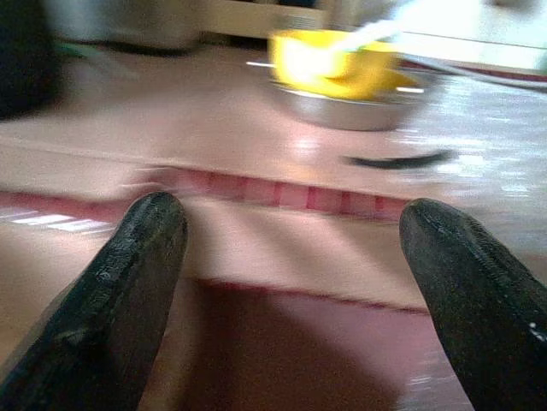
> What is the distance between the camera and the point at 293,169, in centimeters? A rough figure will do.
That's 24 cm.
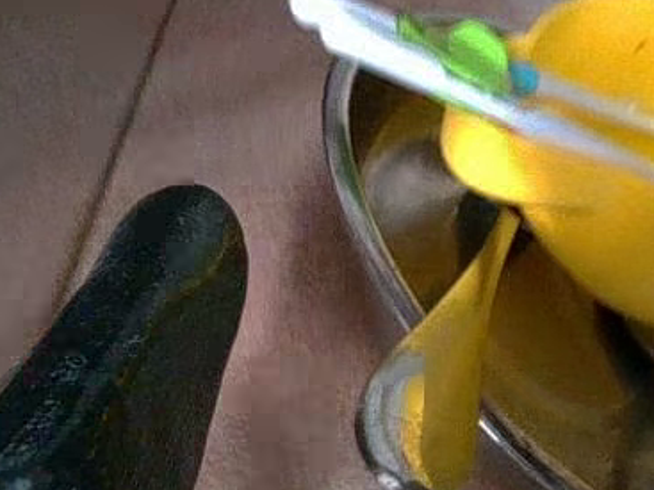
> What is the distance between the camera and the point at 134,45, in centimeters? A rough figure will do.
That's 18 cm.
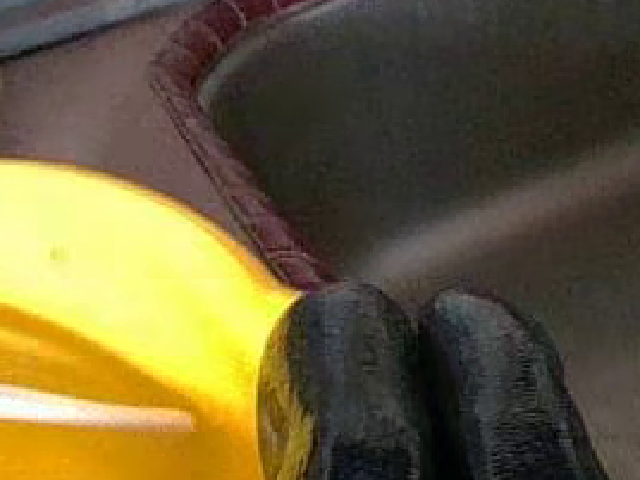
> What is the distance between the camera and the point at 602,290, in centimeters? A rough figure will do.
That's 44 cm.
